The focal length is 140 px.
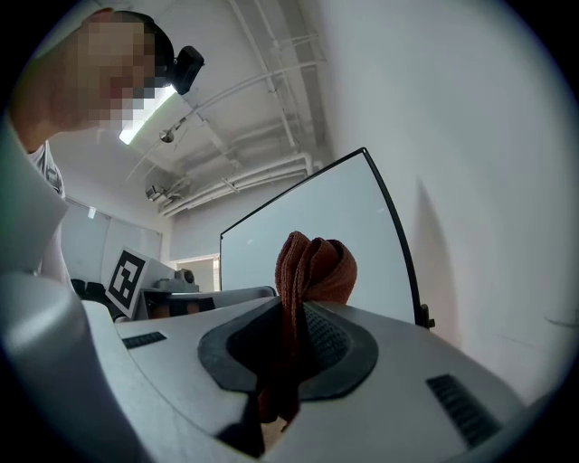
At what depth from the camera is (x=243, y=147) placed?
2.381m

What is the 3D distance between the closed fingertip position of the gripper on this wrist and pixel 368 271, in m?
0.413

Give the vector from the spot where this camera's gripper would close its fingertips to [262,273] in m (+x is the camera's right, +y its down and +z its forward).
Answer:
(-0.149, 0.186, 0.632)

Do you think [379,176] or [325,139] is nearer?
[379,176]

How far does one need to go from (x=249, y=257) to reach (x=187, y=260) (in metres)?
2.620

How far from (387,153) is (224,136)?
260.9 cm

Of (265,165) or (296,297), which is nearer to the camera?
(296,297)

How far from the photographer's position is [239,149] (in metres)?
2.408

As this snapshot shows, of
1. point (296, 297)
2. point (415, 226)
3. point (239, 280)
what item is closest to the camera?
point (296, 297)

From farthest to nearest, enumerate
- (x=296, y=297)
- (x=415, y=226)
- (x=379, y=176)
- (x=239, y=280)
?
1. (x=239, y=280)
2. (x=415, y=226)
3. (x=379, y=176)
4. (x=296, y=297)

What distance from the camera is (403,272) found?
1.107 ft

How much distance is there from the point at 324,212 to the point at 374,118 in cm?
71.0

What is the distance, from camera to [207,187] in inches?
84.84

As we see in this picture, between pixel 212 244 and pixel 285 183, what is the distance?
1752mm

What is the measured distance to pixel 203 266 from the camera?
2.469 m

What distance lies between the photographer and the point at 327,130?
1.833 meters

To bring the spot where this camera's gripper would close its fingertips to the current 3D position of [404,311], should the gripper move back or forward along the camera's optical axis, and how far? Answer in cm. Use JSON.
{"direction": "forward", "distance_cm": 19.9}

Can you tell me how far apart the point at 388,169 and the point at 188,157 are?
343.5cm

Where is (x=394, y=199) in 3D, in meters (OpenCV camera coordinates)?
(0.633, -0.192, 0.703)

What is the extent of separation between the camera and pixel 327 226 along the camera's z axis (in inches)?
21.13

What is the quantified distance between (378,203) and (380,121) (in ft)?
1.908

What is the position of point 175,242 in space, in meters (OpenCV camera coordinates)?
(-2.678, 0.277, 2.642)

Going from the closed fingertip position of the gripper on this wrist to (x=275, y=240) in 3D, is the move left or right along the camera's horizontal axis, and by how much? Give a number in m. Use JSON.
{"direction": "left", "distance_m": 0.073}

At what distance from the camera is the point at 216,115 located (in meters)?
1.655

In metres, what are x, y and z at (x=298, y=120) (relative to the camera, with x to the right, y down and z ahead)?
(0.129, -1.702, 1.772)

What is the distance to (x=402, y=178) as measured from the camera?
1.861ft

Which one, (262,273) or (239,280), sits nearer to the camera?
(262,273)
